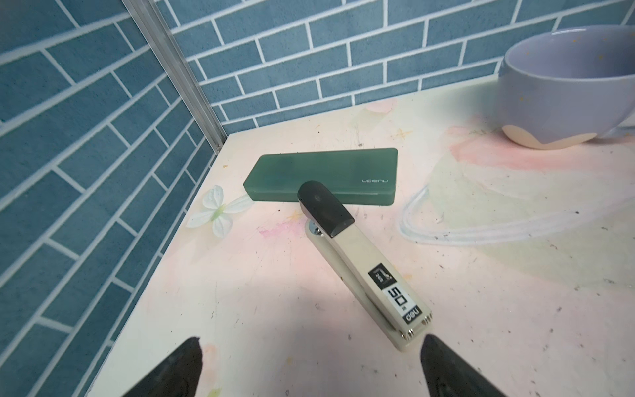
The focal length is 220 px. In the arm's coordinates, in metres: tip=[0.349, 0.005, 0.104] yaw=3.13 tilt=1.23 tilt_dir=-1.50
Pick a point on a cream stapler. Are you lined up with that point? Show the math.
Cream stapler: pixel (371, 271)
Spot straight below the gripper: (338, 382)
Gap right in the image ≈ 0.036 m
Gap up in the image ≈ 0.056 m
Image right, in the arm's axes = (cos(yaw), sin(yaw)) = (cos(3.13), sin(3.13)) = (-1.000, 0.012)
Image up, in the arm's axes = (-sin(yaw), cos(yaw)) = (-0.012, -1.000)
Move = gap right * image right + gap up * image up = 0.036 * (-1.000, 0.012) + 0.056 * (-0.012, -1.000) = (-0.037, -0.056) m
Goal = tip + move = (0.349, 0.005) + (-0.037, -0.056) = (0.312, -0.051) m
Length of the move = sqrt((-0.037)^2 + (-0.056)^2) = 0.067 m
Lined up (within 0.02 m)? 0.067 >= 0.02, so no
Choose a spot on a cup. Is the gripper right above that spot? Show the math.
Cup: pixel (563, 93)
Spot straight below the gripper: (338, 382)
Gap right in the image ≈ 0.223 m
Gap up in the image ≈ 0.174 m
Image right, in the arm's axes = (cos(yaw), sin(yaw)) = (cos(3.13), sin(3.13)) = (-1.000, 0.012)
Image up, in the arm's axes = (-sin(yaw), cos(yaw)) = (-0.012, -1.000)
Move = gap right * image right + gap up * image up = 0.223 * (-1.000, 0.012) + 0.174 * (-0.012, -1.000) = (-0.225, -0.171) m
Goal = tip + move = (0.349, 0.005) + (-0.225, -0.171) = (0.124, -0.166) m
Length of the move = sqrt((-0.225)^2 + (-0.171)^2) = 0.283 m
Lined up (within 0.02 m)? 0.283 >= 0.02, so no
